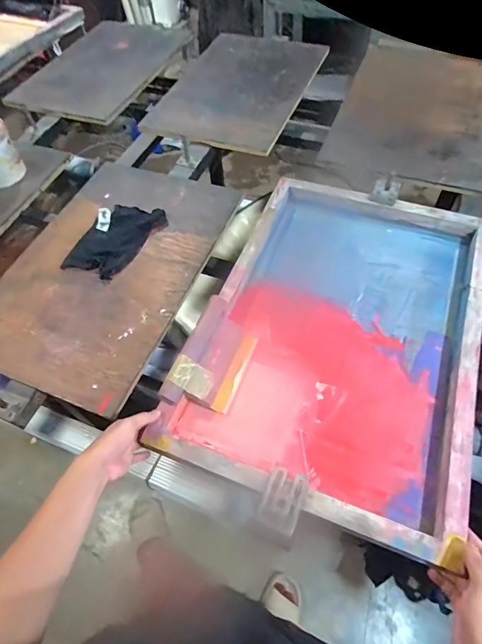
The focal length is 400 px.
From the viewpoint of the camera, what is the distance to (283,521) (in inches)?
20.81

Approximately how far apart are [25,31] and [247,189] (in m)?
1.199

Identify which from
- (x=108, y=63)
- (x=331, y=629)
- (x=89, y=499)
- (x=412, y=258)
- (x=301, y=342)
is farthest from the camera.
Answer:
(x=108, y=63)

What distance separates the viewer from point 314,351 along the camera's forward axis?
27.77 inches

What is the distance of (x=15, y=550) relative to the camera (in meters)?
0.422

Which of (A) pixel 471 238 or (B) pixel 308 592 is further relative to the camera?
(B) pixel 308 592

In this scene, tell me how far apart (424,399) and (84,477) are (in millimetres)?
526

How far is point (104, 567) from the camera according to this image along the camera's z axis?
1.378 metres

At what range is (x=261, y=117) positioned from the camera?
1.150m

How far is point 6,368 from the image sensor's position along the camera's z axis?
0.736 m

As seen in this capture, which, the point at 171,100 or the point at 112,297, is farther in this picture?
the point at 171,100

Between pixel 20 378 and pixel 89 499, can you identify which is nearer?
pixel 89 499

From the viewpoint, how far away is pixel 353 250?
0.847 metres

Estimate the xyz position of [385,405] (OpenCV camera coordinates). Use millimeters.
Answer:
(237, 137, 649)

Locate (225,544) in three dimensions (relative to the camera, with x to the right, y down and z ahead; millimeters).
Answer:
(-56, 787, 1401)

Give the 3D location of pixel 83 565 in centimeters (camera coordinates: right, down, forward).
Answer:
(-54.2, 83.3, 135.8)

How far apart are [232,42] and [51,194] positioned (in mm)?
1235

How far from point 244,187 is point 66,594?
6.642 feet

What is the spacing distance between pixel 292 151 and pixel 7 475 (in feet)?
7.914

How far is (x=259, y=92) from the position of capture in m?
1.228

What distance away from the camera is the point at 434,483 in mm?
571

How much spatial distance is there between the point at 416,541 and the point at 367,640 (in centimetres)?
96.5

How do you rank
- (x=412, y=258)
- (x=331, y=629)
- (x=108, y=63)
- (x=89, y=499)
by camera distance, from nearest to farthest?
(x=89, y=499)
(x=412, y=258)
(x=331, y=629)
(x=108, y=63)
